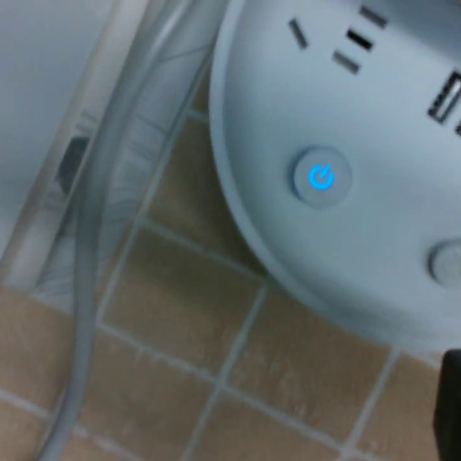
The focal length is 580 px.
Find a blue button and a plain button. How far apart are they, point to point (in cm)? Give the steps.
Blue button: at (320, 177), depth ~ 15.2 cm
Plain button: at (453, 260), depth ~ 15.3 cm
Gap in the image plane ~ 4.1 cm
Depth gap = 15.3 - 15.2 = 0.1 cm
Distance = sqrt(gap in the image plane**2 + depth gap**2) = sqrt(4.1**2 + 0.1**2) = 4.1 cm
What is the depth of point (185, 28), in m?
0.171
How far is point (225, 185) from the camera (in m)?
0.159
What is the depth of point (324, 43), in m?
0.149
